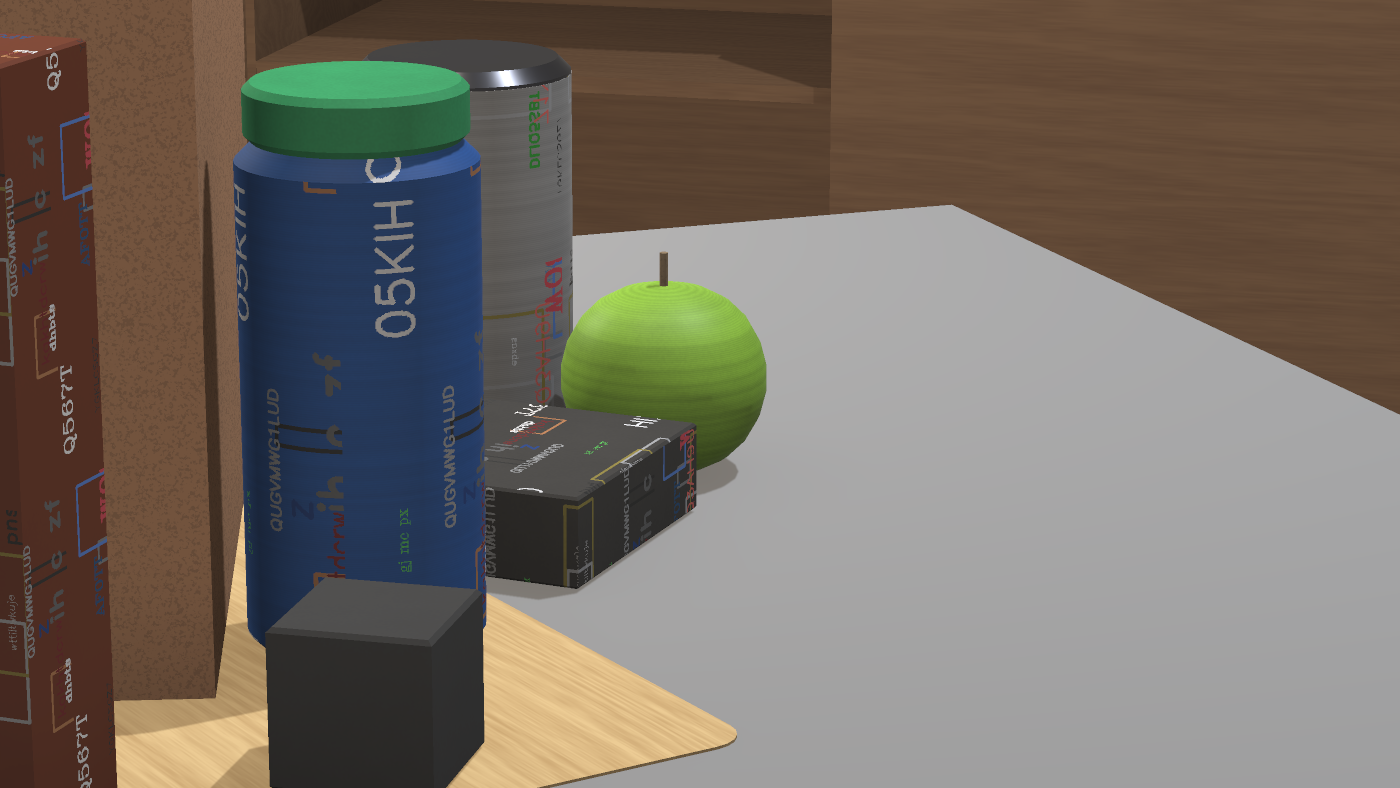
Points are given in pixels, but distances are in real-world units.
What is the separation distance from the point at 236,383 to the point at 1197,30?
1212 mm

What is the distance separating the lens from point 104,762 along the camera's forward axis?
2.726 feet

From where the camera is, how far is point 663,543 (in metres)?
1.036

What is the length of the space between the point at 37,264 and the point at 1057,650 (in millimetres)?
304

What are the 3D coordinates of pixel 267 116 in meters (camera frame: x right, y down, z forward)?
(-0.106, -0.068, 0.891)

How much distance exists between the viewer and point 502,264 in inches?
42.93

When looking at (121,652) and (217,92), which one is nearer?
(121,652)

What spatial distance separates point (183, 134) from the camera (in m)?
0.871

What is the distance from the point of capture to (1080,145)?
2189mm

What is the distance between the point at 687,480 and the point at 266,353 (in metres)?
0.188

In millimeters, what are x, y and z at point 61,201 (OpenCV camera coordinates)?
(-139, -42, 789)

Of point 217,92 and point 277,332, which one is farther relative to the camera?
point 217,92

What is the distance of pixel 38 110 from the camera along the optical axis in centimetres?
77.6

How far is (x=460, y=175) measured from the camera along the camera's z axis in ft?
2.954

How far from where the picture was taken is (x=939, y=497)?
3.543ft

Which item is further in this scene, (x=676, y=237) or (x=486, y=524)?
(x=676, y=237)

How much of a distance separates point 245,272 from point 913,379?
35.6 centimetres

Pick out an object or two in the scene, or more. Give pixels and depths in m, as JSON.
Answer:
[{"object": "jar", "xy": [359, 331], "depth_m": 0.895}]
